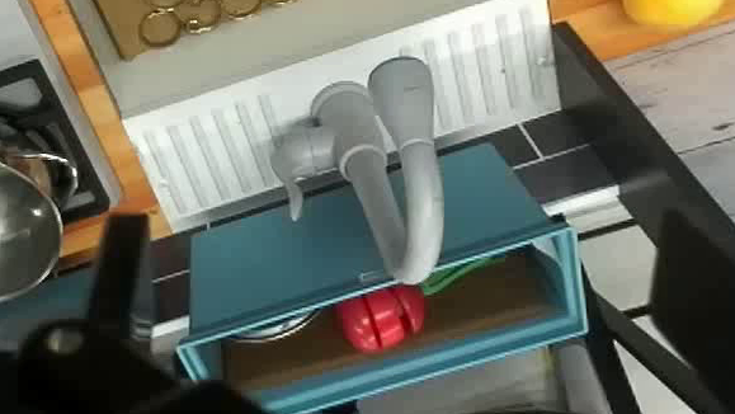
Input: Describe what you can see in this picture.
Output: A grey toy-like tap curves over a box holding a red sliced object and other items, in what looks like a small play kitchen with a metal pot at the left and a yellow object at the top right.
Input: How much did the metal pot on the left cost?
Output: I can't tell from the photo what the pot cost.
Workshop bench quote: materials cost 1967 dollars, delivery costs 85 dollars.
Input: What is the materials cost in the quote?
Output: 1967 dollars
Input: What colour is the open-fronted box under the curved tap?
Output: The box is teal blue.
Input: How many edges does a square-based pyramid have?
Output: Eight edges
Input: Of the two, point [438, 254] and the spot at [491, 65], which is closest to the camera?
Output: point [438, 254]
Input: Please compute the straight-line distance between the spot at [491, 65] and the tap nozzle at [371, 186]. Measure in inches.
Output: around 5.9in
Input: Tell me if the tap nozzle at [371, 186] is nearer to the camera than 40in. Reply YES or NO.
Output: YES
